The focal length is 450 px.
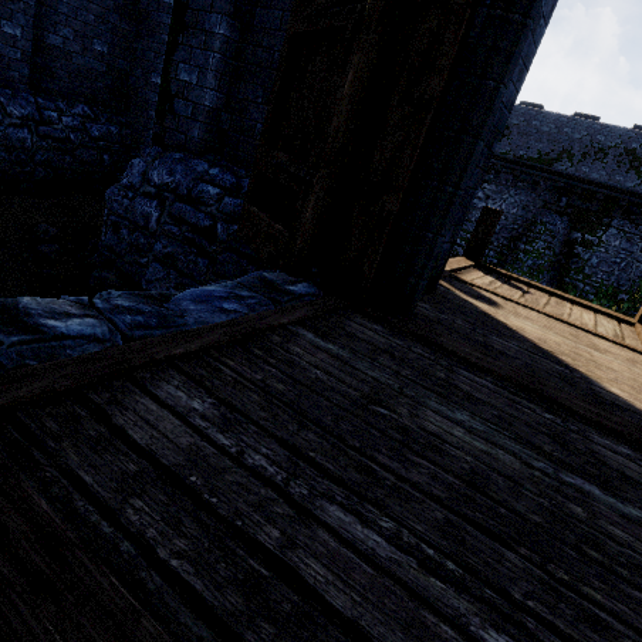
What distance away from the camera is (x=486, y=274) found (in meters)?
8.35

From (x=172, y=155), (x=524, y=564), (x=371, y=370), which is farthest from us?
(x=172, y=155)

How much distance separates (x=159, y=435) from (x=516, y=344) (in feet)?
11.2

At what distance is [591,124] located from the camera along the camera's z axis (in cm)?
2249

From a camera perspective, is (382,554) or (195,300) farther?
(195,300)

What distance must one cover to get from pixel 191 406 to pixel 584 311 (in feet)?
25.5

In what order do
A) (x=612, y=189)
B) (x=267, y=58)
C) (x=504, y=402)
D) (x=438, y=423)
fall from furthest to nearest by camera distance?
(x=612, y=189)
(x=267, y=58)
(x=504, y=402)
(x=438, y=423)

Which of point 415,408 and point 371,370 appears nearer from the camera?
point 415,408

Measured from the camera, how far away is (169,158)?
5.30m

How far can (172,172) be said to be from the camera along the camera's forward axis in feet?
17.0

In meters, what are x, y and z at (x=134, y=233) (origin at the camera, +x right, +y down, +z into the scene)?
(-2.27, -1.06, 5.35)

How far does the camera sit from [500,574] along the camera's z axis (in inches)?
59.0

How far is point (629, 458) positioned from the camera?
2.66m

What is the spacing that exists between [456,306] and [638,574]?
127 inches

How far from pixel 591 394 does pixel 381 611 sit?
290 centimetres

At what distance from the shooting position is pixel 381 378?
101 inches

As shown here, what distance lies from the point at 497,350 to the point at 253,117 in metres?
3.65

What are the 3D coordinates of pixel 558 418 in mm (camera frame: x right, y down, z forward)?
(1428, 587, 2849)

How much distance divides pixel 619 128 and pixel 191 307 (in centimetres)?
2584

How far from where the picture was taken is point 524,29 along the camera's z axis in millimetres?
3005

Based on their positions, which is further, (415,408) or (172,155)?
(172,155)

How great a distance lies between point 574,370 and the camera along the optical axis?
12.9 ft

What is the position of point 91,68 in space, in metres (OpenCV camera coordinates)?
(-4.78, -5.23, 9.09)
